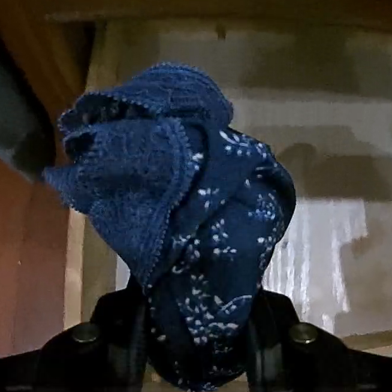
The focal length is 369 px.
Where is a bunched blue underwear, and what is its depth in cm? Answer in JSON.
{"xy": [193, 211], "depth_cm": 8.3}
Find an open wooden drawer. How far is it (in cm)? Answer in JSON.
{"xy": [367, 181], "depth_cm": 28.7}
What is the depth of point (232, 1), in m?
0.171
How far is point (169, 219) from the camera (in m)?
0.083
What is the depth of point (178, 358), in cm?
8.5
